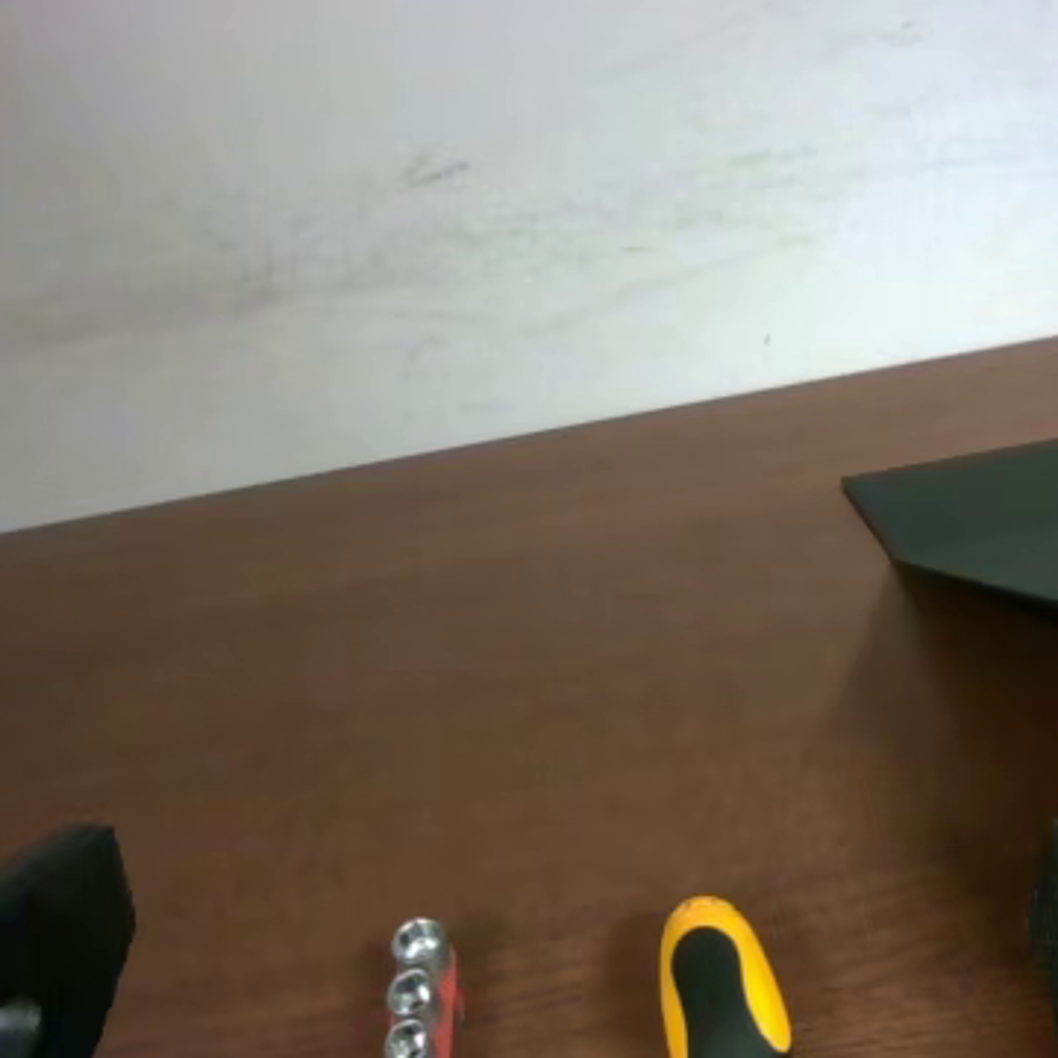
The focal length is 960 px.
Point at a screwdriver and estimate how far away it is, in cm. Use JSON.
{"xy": [721, 1003], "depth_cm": 23.1}
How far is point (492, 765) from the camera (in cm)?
36.2
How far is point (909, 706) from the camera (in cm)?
35.4
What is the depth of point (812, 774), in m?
0.332
